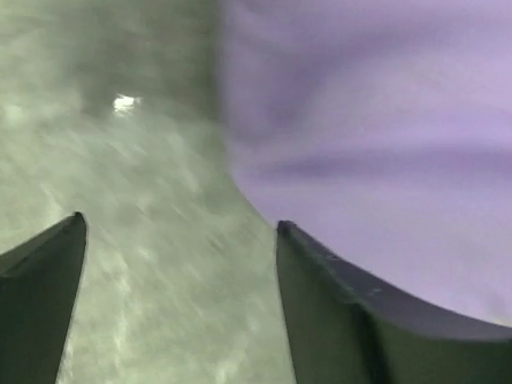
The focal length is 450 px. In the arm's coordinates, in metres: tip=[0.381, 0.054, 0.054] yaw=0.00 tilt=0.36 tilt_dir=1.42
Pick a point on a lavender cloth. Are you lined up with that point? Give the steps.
Lavender cloth: at (395, 60)
Going straight down, the gripper lands at: (178, 160)
Offset right in the picture ≈ 0.085 m
Offset up in the picture ≈ 0.042 m
Picture right, in the arm's axes = (cos(yaw), sin(yaw)) = (cos(0.00), sin(0.00)) = (1.000, 0.000)
Picture up, in the arm's axes = (-sin(yaw), cos(yaw)) = (0.000, 1.000)
Move = offset right * picture right + offset up * picture up = 0.085 * (1.000, 0.000) + 0.042 * (0.000, 1.000) = (0.085, 0.042) m
New position = tip + move = (0.381, 0.054) + (0.085, 0.042) = (0.466, 0.096) m
Distance to move = sqrt(0.085^2 + 0.042^2) = 0.095 m
Lined up (within 0.02 m)? 0.095 >= 0.02, so no
